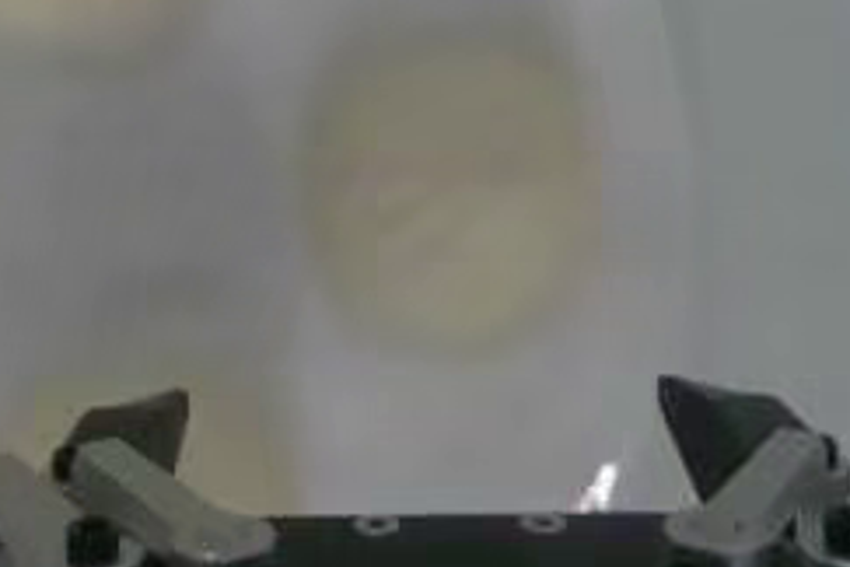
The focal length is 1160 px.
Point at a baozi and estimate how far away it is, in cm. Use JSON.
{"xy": [456, 187], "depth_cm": 31.7}
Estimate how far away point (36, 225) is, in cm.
27.3
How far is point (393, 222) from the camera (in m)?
0.311
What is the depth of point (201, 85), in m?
0.291
